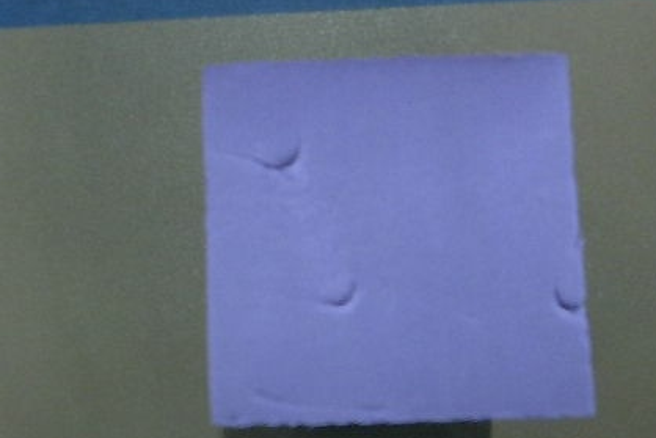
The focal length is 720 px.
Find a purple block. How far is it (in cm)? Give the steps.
Position in the image: (396, 244)
Endpoints: (208, 247), (580, 234)
Apparent span = √((580 - 208)² + (247 - 234)²) = 372 px
Real span ≈ 6.0 cm
Distance = focal length · real span / apparent span = 720 · 6.0 / 372 = 11.6 cm
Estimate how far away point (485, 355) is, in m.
0.12
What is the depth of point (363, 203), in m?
0.12
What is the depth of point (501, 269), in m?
0.12
